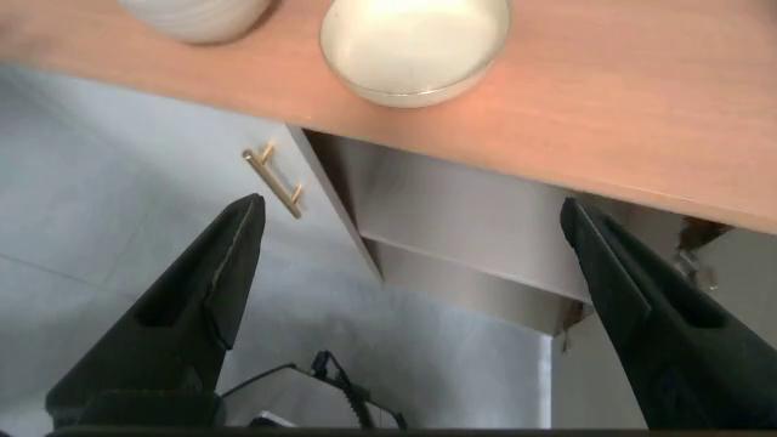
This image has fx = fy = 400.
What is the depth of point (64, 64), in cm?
39.7
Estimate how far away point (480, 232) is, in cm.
61.1
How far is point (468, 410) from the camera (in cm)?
90.9
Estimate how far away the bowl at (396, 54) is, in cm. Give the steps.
True size: about 13.1 cm
Endpoints: (323, 54), (497, 54)
Size in pixels = 497 - 323 = 174 px
Depth = focal length * true size / size in pixels = 400 * 13.1 / 174 = 30.1 cm
